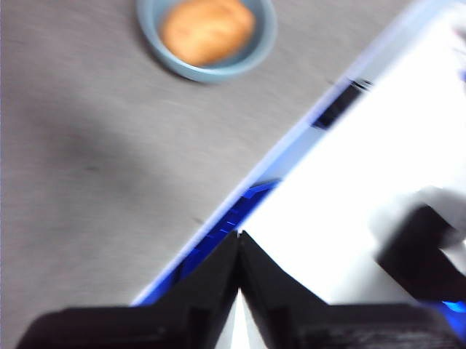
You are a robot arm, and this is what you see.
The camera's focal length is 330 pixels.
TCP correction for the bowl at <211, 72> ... Left 2.5 cm, up 5.4 cm.
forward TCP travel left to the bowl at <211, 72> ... 20.2 cm.
